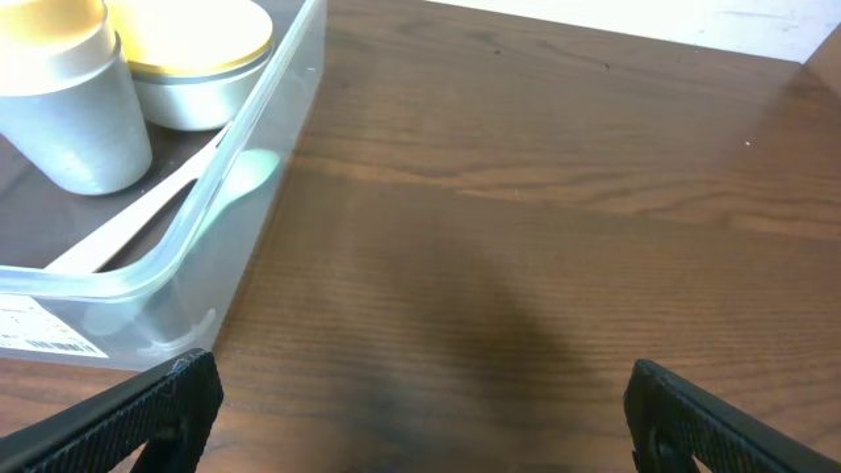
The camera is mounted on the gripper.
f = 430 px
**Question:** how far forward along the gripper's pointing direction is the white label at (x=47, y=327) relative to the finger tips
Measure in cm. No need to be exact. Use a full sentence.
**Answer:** The approach depth from the fingertips to the white label at (x=47, y=327) is about 7 centimeters.

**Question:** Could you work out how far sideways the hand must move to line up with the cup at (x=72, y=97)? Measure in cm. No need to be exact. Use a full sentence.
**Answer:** The lateral move that lines the hand up with the cup at (x=72, y=97) is 18 centimeters to the left.

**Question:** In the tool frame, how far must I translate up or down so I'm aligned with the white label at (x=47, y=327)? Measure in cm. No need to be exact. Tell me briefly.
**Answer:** Move 4 centimeters down.

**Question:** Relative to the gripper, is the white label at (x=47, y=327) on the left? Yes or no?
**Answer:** Yes

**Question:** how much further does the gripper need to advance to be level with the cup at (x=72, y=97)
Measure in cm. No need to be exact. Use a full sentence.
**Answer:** The axial distance from the jaws to the cup at (x=72, y=97) is 15 centimeters.

